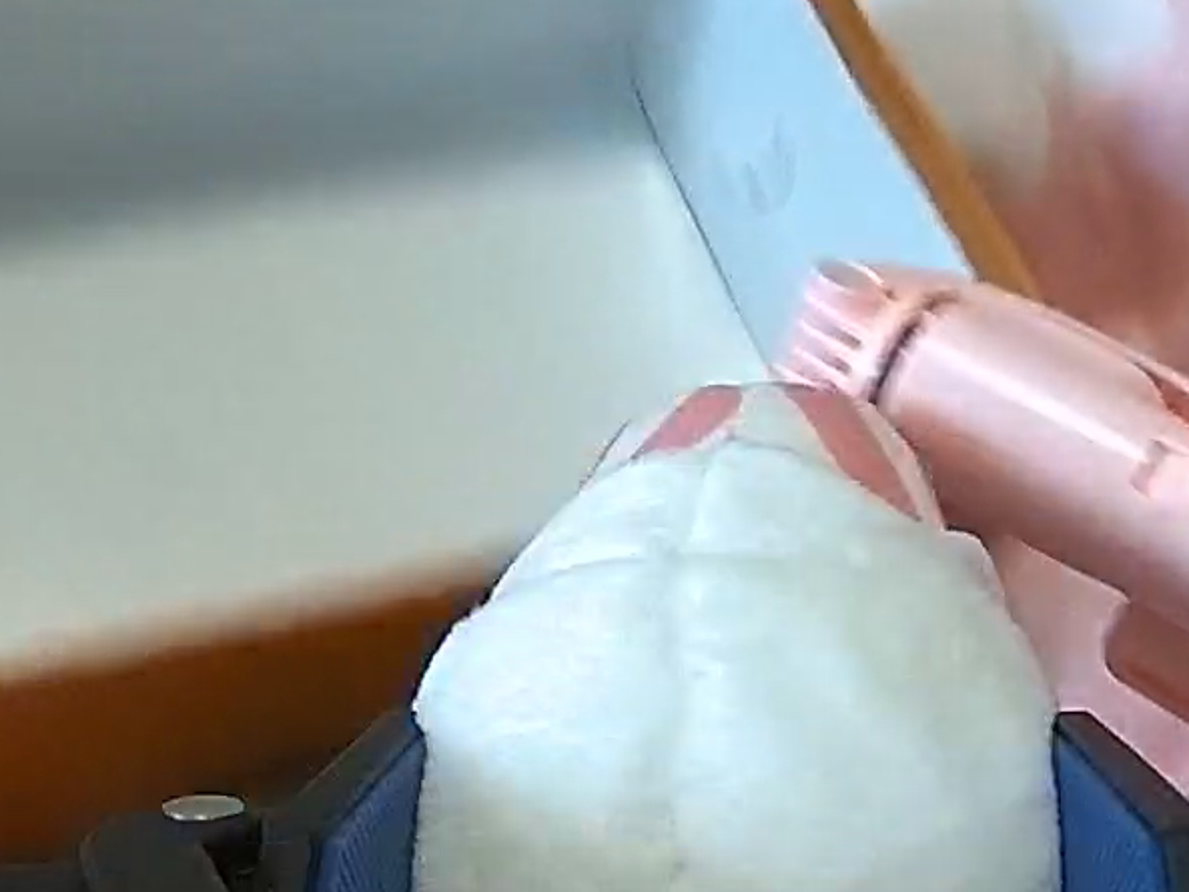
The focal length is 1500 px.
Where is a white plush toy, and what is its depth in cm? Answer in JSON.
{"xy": [728, 814], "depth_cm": 12.1}
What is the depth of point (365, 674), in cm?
26.1
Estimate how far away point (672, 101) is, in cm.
47.2
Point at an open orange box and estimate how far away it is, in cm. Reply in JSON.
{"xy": [261, 712], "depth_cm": 25.5}
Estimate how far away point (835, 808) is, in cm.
12.1
